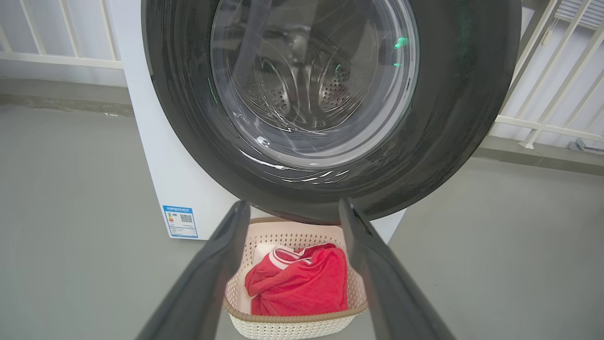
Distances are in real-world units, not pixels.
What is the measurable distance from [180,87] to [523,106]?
1.751 meters

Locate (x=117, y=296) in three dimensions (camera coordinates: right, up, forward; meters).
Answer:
(-0.370, -0.266, 0.449)

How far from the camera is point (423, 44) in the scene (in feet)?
0.986

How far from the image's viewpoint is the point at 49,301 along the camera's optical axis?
1.370 feet

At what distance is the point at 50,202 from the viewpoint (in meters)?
0.610

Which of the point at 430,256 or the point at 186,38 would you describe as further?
the point at 430,256

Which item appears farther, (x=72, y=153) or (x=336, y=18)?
(x=72, y=153)

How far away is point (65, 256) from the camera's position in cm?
49.9

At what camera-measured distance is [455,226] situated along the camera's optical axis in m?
0.754

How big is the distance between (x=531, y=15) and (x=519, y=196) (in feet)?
2.939

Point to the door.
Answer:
[453, 94]

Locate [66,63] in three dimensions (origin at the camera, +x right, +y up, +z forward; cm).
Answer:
(-105.4, 46.0, 98.1)

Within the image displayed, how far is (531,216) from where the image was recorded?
2.822 feet

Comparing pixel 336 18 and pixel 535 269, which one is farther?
pixel 535 269

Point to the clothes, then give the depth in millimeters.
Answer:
(302, 286), 389 millimeters

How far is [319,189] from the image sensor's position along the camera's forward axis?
43.2 cm

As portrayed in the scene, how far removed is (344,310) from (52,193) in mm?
852

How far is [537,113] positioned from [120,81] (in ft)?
7.439

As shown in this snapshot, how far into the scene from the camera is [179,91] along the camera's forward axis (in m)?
0.348
